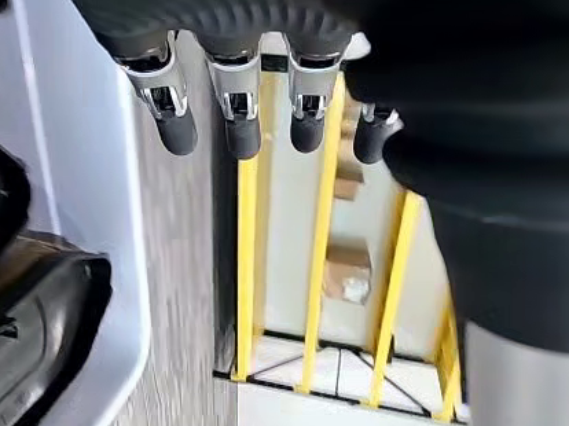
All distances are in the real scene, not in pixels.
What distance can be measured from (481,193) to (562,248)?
0.038ft

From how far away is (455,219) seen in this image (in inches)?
2.50

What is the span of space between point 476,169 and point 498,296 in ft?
0.064

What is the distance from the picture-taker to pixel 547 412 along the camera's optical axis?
63 millimetres

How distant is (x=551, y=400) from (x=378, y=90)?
0.052 meters

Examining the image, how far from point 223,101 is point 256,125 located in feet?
0.066

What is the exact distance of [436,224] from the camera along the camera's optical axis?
6.9 centimetres

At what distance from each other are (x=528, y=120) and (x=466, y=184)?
0.011 meters

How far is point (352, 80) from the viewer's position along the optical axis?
0.072 m

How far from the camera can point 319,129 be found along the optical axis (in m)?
0.190

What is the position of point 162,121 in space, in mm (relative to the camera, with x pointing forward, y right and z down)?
(164, -46, -34)

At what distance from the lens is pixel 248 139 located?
0.191 meters

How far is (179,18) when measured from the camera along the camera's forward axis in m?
0.095

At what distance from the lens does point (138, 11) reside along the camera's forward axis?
0.093 meters

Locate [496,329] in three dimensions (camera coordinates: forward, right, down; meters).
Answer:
(0.065, 0.032, 0.018)

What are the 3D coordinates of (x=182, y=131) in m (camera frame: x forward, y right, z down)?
(0.170, -0.040, -0.032)

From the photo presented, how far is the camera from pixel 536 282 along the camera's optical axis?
0.191ft

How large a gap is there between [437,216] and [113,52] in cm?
9.8
